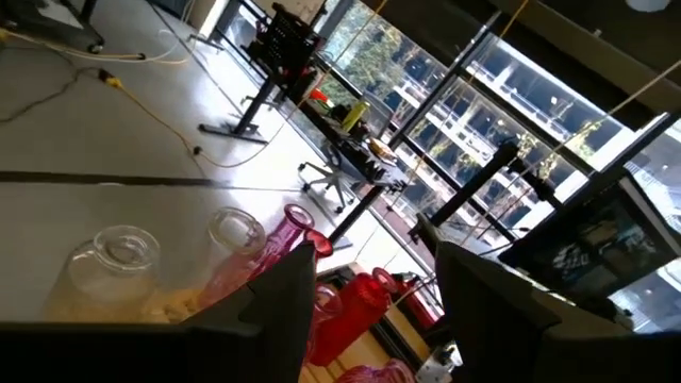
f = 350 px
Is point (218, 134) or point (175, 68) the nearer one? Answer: Point (218, 134).
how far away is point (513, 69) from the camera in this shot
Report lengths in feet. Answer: 10.4 feet.
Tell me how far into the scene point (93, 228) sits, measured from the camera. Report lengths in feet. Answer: 5.2 feet.
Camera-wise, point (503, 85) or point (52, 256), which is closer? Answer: Point (52, 256).
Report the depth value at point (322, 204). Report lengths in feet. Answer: 11.0 feet.
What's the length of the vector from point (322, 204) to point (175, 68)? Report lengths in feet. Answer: 6.9 feet.
